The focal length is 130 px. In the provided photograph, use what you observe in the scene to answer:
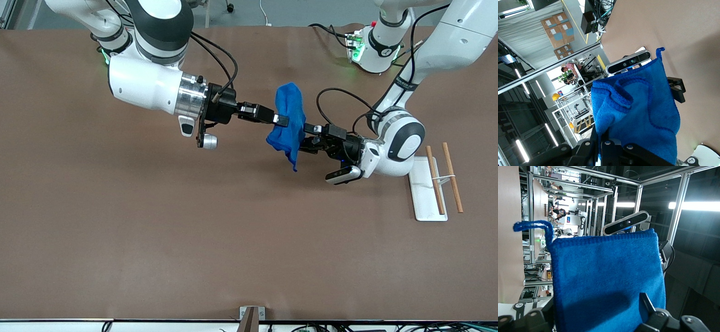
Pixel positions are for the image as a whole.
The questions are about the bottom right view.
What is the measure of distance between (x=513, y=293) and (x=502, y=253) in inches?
15.01

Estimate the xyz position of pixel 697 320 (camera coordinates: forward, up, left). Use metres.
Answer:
(0.098, -0.051, -0.064)

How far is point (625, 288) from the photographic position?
0.478 feet

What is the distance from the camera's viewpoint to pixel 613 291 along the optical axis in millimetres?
139

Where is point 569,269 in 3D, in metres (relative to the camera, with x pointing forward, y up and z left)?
(0.118, -0.016, 0.036)

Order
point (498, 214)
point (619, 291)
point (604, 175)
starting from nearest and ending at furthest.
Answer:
point (619, 291) → point (498, 214) → point (604, 175)

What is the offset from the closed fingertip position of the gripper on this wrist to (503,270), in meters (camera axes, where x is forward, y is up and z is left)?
(0.662, -0.063, 0.651)

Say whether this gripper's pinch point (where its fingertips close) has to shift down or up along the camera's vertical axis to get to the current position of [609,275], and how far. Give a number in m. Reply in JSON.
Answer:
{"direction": "up", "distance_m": 0.037}

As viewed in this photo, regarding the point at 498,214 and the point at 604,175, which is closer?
the point at 498,214

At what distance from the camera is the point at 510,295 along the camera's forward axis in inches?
37.79

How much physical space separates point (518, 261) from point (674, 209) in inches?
51.45

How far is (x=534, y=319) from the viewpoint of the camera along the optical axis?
99 mm

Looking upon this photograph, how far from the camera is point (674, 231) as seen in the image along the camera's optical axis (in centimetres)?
99.4

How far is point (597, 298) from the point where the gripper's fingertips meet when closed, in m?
0.038

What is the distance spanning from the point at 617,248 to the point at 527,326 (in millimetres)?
101

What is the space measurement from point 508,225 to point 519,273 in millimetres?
492

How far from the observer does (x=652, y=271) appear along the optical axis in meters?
0.165

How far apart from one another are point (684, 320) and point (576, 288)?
0.089m

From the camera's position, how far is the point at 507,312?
0.700 meters

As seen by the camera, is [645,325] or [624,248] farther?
[624,248]

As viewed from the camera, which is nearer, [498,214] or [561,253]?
[561,253]

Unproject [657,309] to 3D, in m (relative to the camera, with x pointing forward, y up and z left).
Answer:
(0.119, -0.052, -0.042)

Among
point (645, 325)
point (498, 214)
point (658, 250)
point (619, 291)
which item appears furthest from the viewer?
point (498, 214)

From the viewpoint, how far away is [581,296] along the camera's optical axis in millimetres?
122

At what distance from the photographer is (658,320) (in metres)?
0.098

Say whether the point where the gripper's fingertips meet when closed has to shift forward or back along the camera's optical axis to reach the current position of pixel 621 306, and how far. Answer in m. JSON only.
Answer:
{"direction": "back", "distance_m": 0.023}

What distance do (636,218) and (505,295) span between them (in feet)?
3.260
